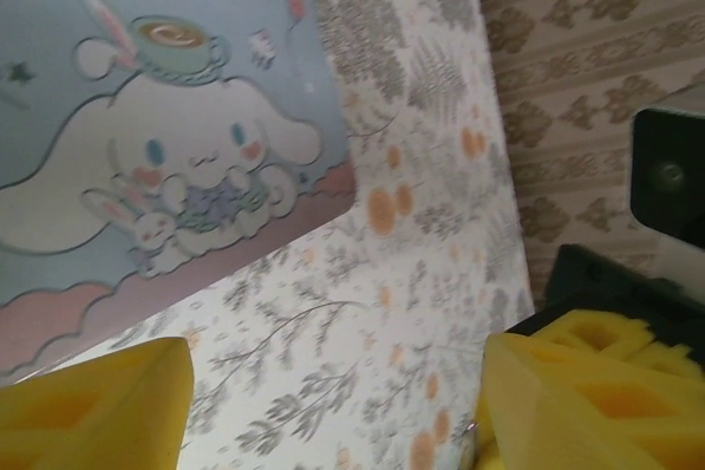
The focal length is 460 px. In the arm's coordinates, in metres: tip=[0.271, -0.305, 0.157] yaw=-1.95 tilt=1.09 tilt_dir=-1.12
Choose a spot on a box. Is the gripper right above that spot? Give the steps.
Box: pixel (126, 139)
Spot straight below the gripper: (157, 343)
Error right in the picture ~ -0.017 m
Error up in the picture ~ 0.058 m
Picture right, in the arm's axes = (cos(yaw), sin(yaw)) = (cos(-1.95), sin(-1.95)) = (-0.370, -0.929)
Picture up, in the arm's axes = (-sin(yaw), cos(yaw)) = (0.929, -0.370)
Move = error right * picture right + error up * picture up = -0.017 * (-0.370, -0.929) + 0.058 * (0.929, -0.370) = (0.060, -0.006) m
New position = tip + move = (0.271, -0.305) + (0.060, -0.006) = (0.331, -0.311) m
Length of the move = sqrt(0.060**2 + (-0.006)**2) = 0.060 m
Lined up (within 0.02 m)? 0.060 >= 0.02, so no
